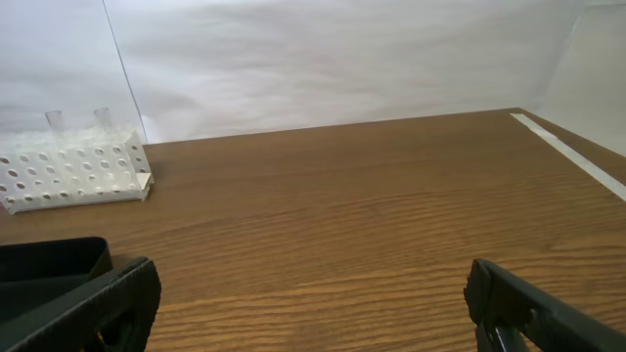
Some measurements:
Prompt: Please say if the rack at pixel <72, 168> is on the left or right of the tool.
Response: left

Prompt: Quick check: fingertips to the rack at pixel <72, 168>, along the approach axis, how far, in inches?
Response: 11.5 inches

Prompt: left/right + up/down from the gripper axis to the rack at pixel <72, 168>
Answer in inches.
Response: 12.5 inches to the left and 4.4 inches down

